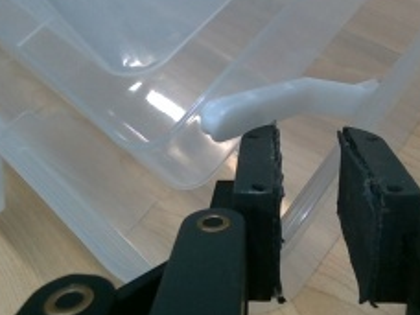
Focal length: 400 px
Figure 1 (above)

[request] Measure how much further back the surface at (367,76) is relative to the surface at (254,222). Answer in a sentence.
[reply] The surface at (367,76) is farther from the camera than the surface at (254,222) by 15.7 centimetres.
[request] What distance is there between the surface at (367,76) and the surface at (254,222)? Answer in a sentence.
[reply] The 3D distance between the surface at (367,76) and the surface at (254,222) comes to 19.1 centimetres.
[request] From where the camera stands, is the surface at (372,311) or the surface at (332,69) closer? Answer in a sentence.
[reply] The nearer to the camera, of the surface at (372,311) and the surface at (332,69), is the surface at (372,311).
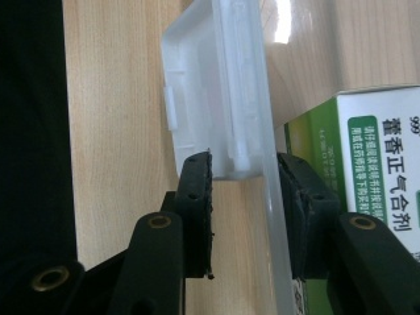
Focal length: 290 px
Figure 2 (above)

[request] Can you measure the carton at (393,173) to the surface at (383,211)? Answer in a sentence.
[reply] Taking depth into account, the carton at (393,173) and the surface at (383,211) are 1.2 centimetres apart.
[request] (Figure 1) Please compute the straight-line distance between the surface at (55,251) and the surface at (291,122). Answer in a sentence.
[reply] The distance from the surface at (55,251) to the surface at (291,122) is 15.0 centimetres.
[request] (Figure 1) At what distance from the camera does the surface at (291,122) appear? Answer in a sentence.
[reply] From the look of it, the surface at (291,122) is 23.3 centimetres from the camera.
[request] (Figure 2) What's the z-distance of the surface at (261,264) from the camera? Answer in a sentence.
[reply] Seen from the camera, the surface at (261,264) lies at a depth of 18.0 centimetres.
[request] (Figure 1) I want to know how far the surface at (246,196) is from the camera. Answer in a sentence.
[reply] The surface at (246,196) is at a depth of 7.9 centimetres.
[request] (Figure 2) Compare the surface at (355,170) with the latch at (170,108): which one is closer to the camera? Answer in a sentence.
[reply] Of the surface at (355,170) and the latch at (170,108), the one in front from the camera's view is the surface at (355,170).
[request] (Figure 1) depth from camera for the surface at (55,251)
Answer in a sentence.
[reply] Relative to the camera, the surface at (55,251) sits at a depth of 23.8 centimetres.
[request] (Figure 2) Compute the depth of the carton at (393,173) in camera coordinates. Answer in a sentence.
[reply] Relative to the camera, the carton at (393,173) sits at a depth of 8.4 centimetres.
